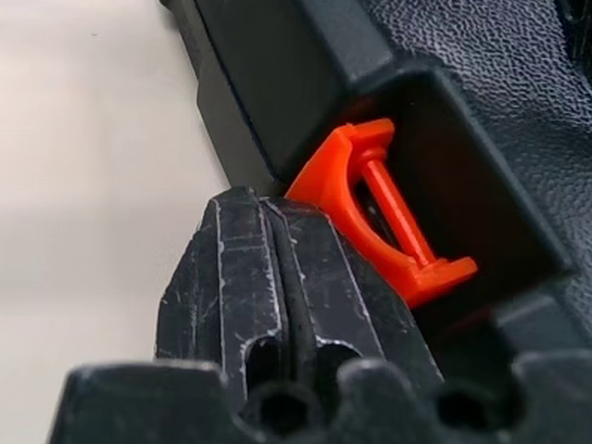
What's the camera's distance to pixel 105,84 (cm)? 16.7 centimetres
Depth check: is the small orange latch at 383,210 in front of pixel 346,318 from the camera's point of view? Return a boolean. false
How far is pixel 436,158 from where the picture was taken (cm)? 10.5 centimetres
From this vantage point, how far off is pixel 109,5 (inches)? 7.3 inches
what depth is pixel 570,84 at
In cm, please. 11.8 centimetres
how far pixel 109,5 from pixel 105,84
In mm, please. 35 millimetres
